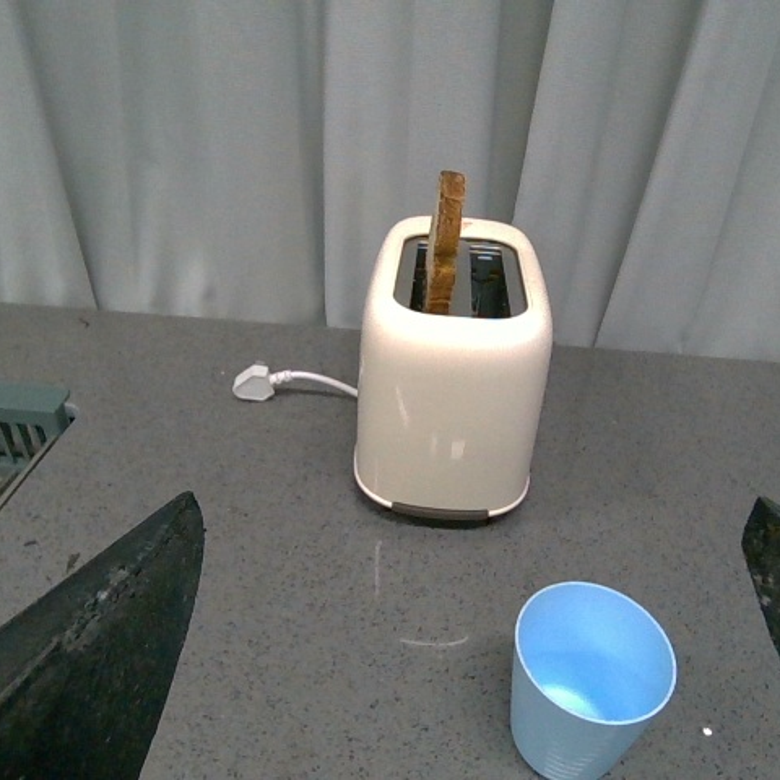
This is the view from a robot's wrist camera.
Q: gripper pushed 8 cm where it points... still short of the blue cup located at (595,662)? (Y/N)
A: Y
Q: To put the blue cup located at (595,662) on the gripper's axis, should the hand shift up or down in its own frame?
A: down
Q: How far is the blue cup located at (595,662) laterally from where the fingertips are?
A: 9.3 cm right
